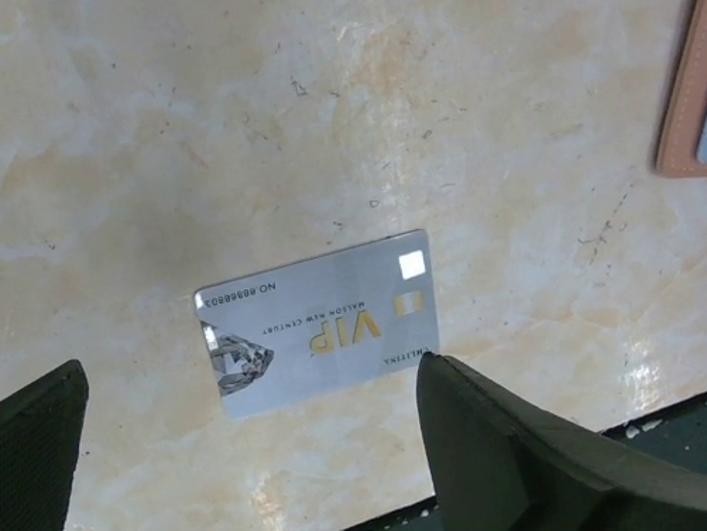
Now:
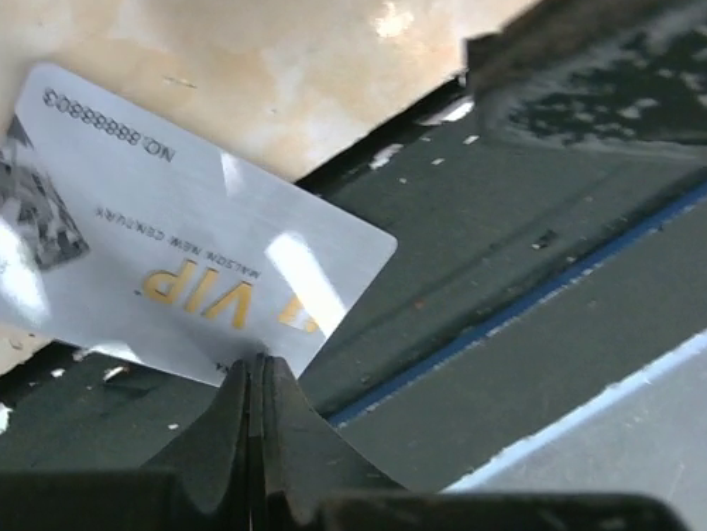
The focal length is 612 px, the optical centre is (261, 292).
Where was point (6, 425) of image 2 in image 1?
out of view
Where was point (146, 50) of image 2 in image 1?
[390, 433]
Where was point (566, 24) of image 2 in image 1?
moved
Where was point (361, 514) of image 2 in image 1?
on the gripper
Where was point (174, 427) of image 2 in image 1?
out of view
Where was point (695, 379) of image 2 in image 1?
out of view
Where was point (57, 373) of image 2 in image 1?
out of view
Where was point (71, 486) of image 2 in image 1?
on the gripper
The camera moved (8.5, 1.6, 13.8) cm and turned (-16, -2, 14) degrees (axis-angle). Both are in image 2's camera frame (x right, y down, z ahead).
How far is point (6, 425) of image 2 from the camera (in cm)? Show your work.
Same point in image 1: out of view, so can't triangulate
Depth ≈ 14.2 cm
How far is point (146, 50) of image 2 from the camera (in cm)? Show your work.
Same point in image 1: (390, 433)
Lens distortion: small
With the camera's turn undone = (390, 433) rotated by (16, 2, -14) degrees = (419, 224)
Shift in x = 419 - 146 = 273 px
Pixels from centre = 419 - 261 = 158 px
Depth = (focal length * move right - pixels from centre * move ahead) / shift = (612 * 8.5 - 158 * 13.8) / 273 = (5202 - 2180.4) / 273 = 3021.6 / 273 = 11.1 cm
